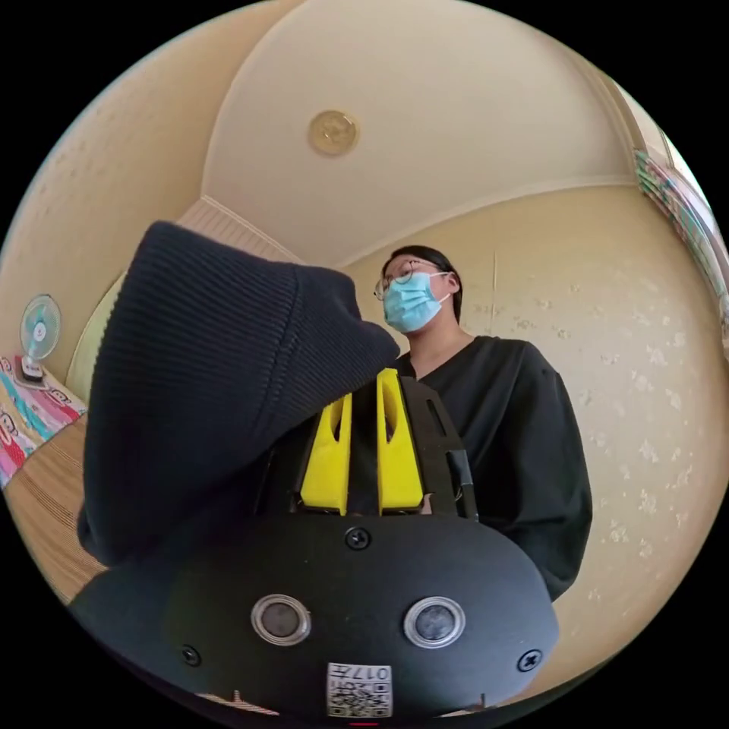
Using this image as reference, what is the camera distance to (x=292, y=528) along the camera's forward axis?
0.047 metres

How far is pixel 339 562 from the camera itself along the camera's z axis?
0.131ft

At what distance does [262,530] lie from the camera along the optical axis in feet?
0.149

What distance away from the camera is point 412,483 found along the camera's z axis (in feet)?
0.214

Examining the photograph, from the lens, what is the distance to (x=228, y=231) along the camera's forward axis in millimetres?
2009
